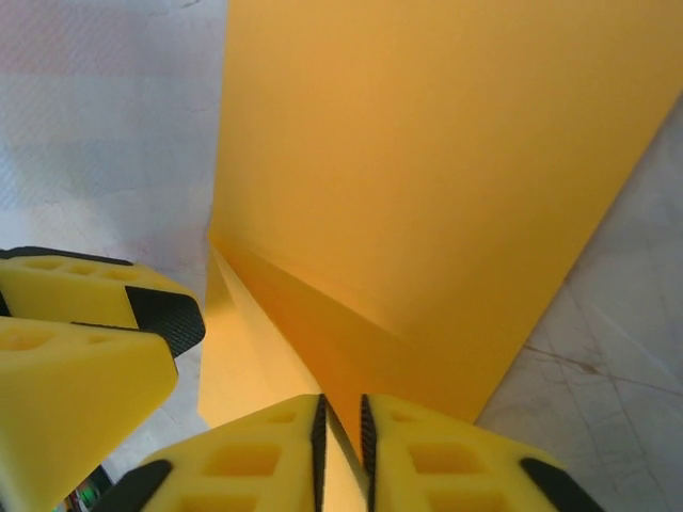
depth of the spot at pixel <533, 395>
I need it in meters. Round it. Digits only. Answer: 0.08
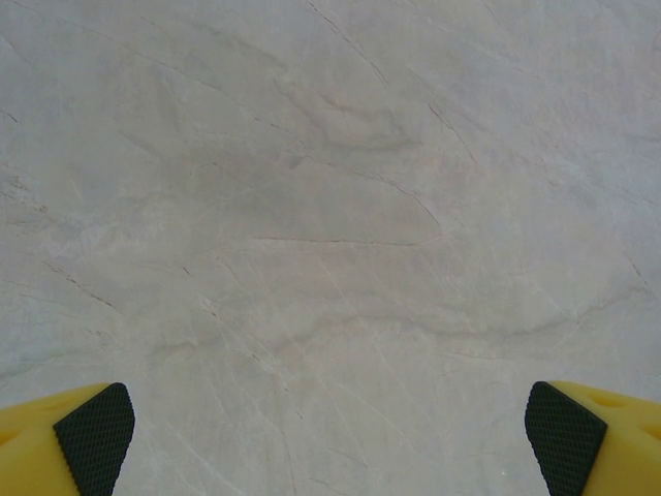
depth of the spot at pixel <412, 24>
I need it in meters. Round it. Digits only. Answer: 0.28
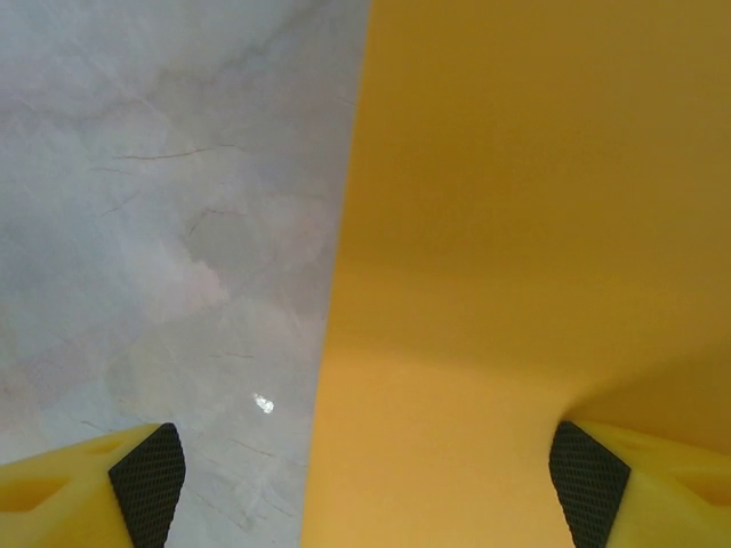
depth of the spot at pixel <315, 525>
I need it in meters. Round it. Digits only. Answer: 0.14
